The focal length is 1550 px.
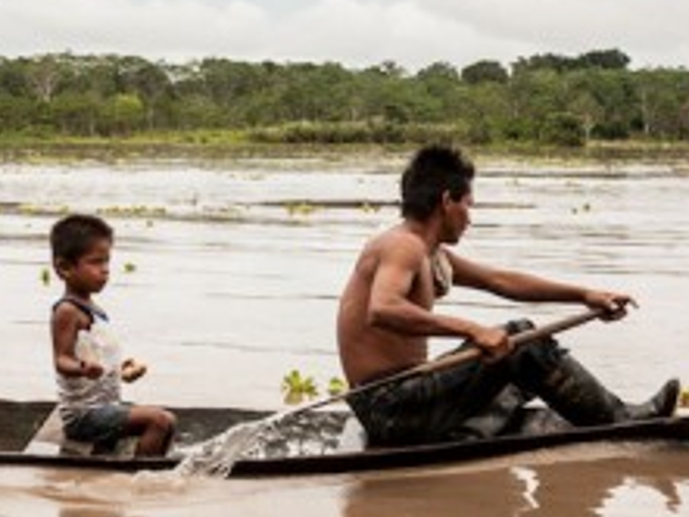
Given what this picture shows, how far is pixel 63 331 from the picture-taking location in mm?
7958

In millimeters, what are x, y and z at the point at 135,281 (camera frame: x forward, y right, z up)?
(18868, -2554, -288)

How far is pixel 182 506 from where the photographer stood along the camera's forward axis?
288 inches

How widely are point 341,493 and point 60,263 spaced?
1838 mm

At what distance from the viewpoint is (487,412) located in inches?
337

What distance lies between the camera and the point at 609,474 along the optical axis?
835 centimetres

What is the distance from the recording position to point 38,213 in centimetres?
3354

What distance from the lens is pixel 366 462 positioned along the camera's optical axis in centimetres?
781

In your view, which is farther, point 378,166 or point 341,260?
point 378,166

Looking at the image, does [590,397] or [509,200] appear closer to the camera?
[590,397]

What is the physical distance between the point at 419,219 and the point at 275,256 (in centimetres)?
1466

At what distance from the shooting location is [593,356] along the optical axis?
45.1 feet

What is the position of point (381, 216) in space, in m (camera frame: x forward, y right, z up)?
(34.21, 0.80, 0.93)

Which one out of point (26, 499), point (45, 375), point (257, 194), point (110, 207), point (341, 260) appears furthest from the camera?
point (257, 194)

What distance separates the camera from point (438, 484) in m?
7.91

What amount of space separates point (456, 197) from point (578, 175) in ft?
175

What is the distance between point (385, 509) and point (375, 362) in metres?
1.27

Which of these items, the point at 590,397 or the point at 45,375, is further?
the point at 45,375

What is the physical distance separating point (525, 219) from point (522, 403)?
2446 cm

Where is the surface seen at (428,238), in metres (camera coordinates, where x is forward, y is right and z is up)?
(8.49, 0.45, 0.11)

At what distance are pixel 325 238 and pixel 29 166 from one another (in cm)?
4005

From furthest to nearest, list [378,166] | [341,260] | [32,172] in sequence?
1. [378,166]
2. [32,172]
3. [341,260]

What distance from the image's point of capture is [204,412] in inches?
356
